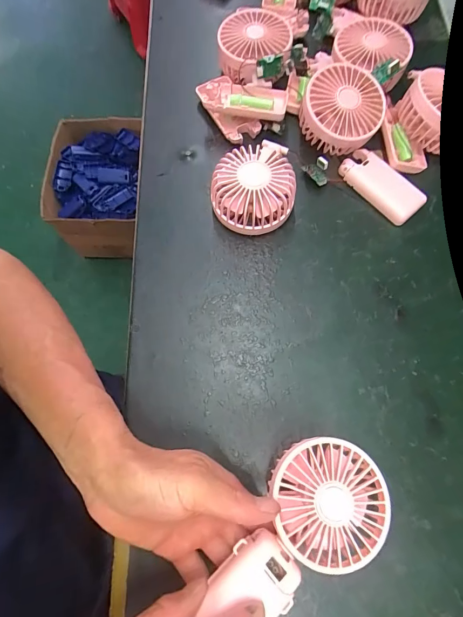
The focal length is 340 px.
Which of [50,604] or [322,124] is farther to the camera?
[322,124]

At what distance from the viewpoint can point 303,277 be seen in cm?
35.3

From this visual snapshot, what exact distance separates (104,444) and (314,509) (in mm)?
158

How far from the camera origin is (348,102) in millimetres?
362

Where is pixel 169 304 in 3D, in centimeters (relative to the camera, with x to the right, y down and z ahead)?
(-6.3, -0.4, 34.7)

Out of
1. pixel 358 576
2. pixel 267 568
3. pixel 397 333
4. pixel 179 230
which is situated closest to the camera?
pixel 267 568

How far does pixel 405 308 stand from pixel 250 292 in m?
0.156

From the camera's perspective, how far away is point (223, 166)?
1.128ft

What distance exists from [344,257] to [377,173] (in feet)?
0.332

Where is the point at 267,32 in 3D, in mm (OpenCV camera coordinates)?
(44, -337, 415)

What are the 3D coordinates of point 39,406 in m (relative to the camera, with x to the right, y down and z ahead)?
(-0.156, 0.080, 0.277)

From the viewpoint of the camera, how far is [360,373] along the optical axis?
0.321m

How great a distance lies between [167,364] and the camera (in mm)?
327

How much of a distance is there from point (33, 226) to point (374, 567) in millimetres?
1399

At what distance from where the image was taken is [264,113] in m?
0.375

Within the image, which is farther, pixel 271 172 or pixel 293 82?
pixel 293 82

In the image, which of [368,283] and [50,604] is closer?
[50,604]

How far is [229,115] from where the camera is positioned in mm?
391

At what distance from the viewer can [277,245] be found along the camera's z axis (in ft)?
1.186

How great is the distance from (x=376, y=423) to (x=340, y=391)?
0.041 metres

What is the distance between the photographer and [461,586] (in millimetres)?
267

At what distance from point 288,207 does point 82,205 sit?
2.771 feet

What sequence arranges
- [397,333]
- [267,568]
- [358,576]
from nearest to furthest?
[267,568] < [358,576] < [397,333]
